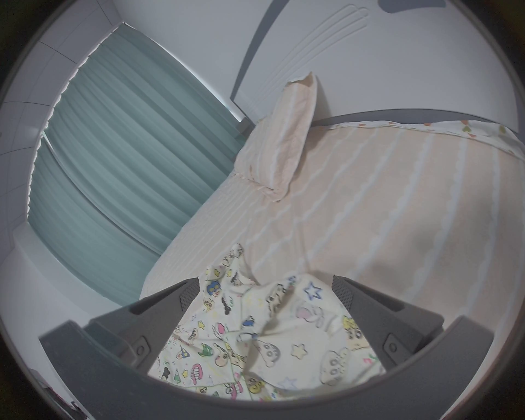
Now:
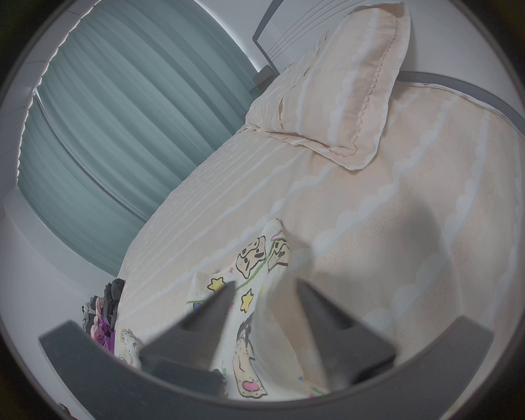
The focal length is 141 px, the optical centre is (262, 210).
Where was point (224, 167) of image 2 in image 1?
[224, 204]
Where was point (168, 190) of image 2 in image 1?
[178, 225]
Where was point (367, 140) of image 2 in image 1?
[284, 185]
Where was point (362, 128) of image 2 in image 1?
[283, 179]
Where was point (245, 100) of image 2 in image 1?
[232, 146]
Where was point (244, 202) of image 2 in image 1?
[237, 223]
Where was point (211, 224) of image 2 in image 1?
[221, 237]
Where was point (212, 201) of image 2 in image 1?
[220, 226]
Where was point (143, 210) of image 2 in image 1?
[155, 244]
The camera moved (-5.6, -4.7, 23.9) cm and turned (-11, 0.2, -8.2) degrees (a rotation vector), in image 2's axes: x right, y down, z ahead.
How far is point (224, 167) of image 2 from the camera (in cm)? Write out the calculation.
Match in image 1: (224, 204)
Lens distortion: small
With the camera's turn undone = (224, 204) rotated by (11, -0.2, 8.2) degrees = (226, 171)
Parallax in y = 171 - 167 = 4 px, too small to triangulate
Depth ≈ 45.4 cm
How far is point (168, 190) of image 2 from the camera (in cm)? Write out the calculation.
Match in image 1: (178, 225)
Lens distortion: too large to triangulate
Depth ≈ 118.9 cm
